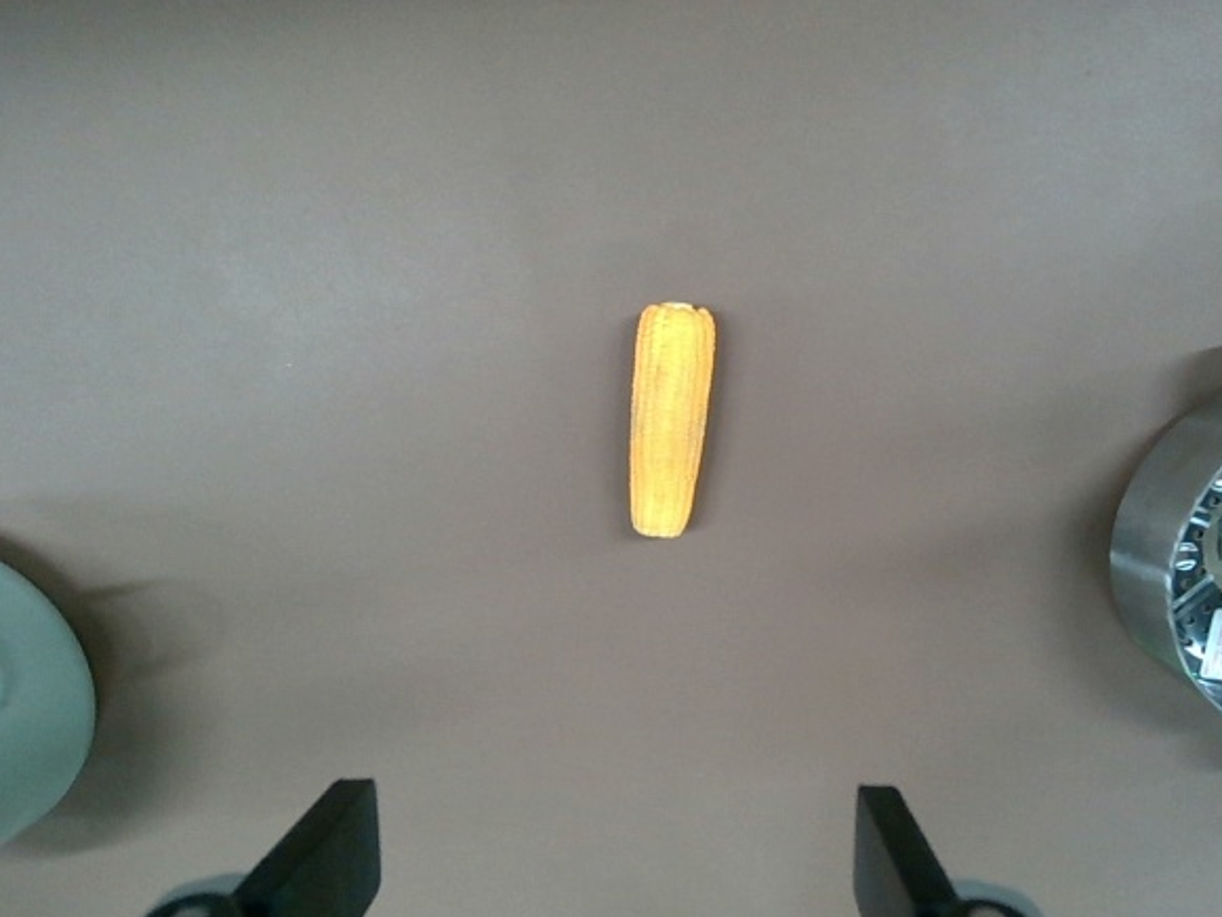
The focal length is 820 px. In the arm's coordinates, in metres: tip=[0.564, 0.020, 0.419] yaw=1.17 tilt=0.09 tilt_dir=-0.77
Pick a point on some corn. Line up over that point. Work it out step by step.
Corn: pixel (676, 335)
Spot straight below the gripper: (675, 480)
Gap right in the picture: about 0.002 m
Gap up in the picture: about 0.094 m
Picture right, in the arm's axes = (cos(yaw), sin(yaw)) = (cos(1.17), sin(1.17)) = (0.390, 0.921)
Picture up, in the arm's axes = (-sin(yaw), cos(yaw)) = (-0.921, 0.390)
Move = gap right * picture right + gap up * picture up = 0.002 * (0.390, 0.921) + 0.094 * (-0.921, 0.390) = (-0.086, 0.039) m
Target = tip + move = (0.564, 0.020) + (-0.086, 0.039) = (0.478, 0.059) m
Distance to move = sqrt((-0.086)^2 + 0.039^2) = 0.094 m
Lined up before moving (within 0.02 m)? 0.094 >= 0.02, so no
